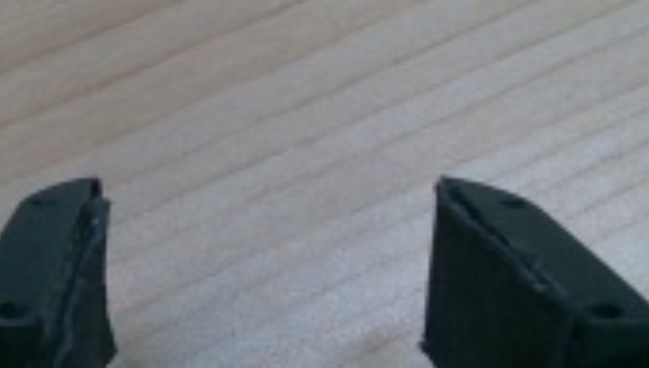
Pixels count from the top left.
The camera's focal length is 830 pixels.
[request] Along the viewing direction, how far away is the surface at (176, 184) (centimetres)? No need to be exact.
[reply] I'd say 14 cm.
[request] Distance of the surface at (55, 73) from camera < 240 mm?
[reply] yes
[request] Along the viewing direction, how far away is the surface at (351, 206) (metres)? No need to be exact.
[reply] 0.14 m, roughly.
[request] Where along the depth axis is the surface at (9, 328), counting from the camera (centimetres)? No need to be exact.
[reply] Approximately 7 cm.
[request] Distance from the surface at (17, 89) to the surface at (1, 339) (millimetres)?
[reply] ~86 mm
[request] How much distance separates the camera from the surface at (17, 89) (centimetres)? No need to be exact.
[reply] The surface at (17, 89) sits about 14 cm away.
